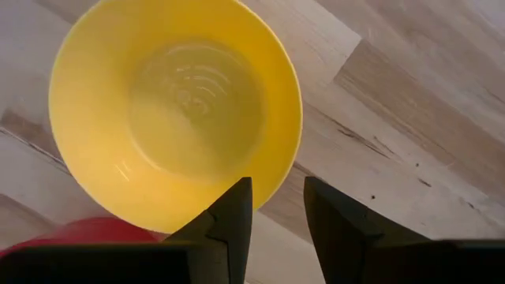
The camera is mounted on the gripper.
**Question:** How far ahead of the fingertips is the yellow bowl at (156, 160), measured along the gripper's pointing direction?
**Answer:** 2.1 inches

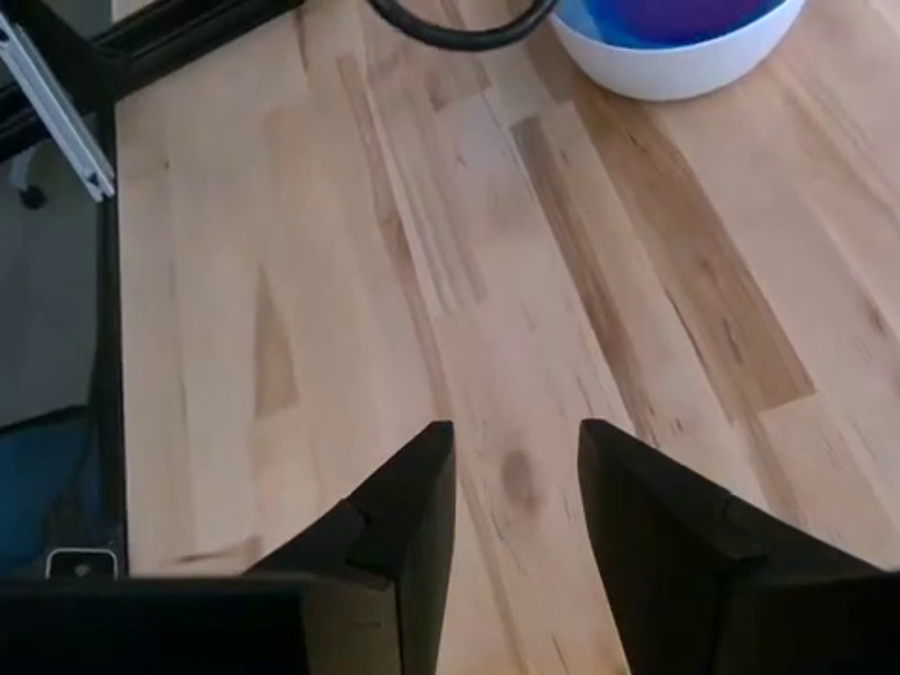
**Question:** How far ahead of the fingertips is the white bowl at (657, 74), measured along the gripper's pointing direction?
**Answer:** 10.9 inches

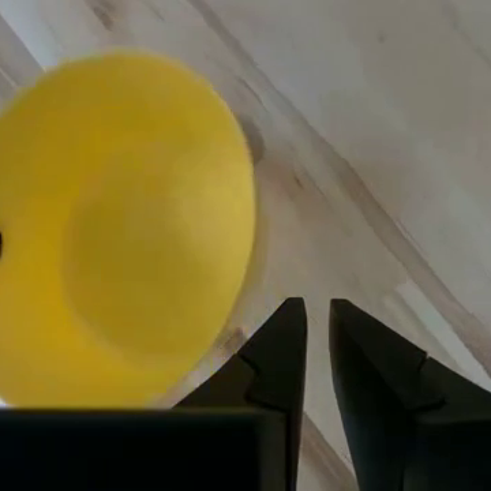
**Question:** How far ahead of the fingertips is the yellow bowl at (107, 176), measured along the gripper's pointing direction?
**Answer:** 3.0 inches

